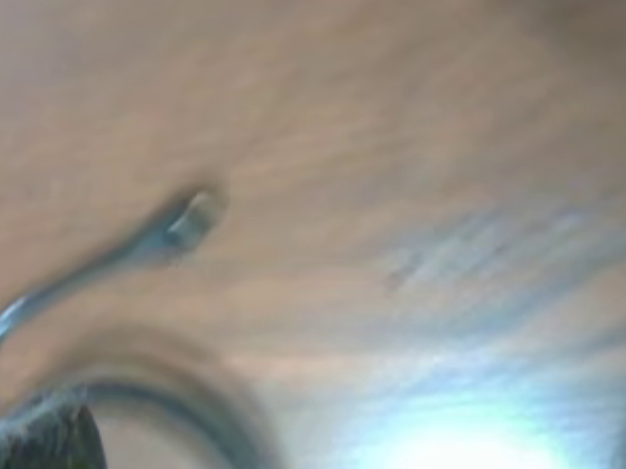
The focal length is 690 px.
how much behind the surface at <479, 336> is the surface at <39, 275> ~8.3 cm.
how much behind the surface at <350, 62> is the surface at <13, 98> ~6.9 cm.
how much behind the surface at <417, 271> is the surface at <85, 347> ~6.7 cm.
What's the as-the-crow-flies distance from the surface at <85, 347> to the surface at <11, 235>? ~5.9 cm.
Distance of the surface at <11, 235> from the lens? ~31.3 cm.
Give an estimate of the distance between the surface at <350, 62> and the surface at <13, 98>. ~15.2 cm.
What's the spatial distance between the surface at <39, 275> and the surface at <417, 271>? ~16.6 cm.
